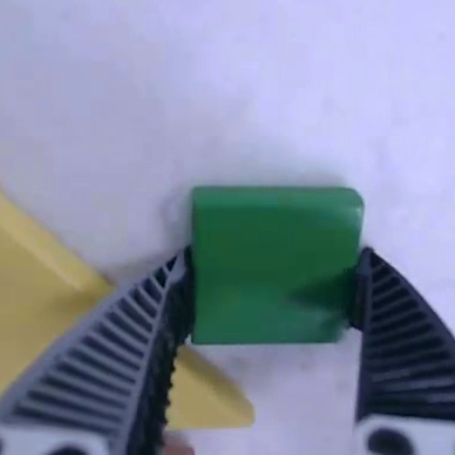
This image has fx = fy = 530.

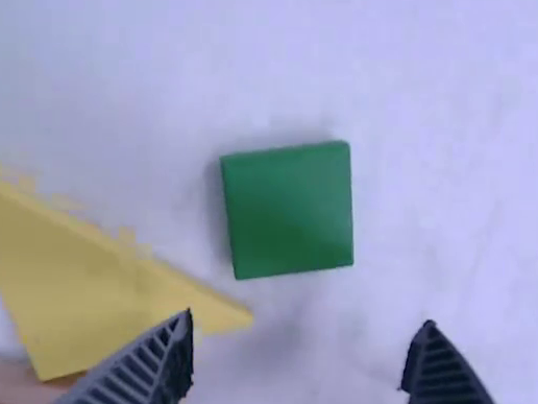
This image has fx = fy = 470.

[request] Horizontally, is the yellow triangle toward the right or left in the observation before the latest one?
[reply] left
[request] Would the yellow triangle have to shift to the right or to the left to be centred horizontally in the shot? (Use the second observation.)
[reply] right
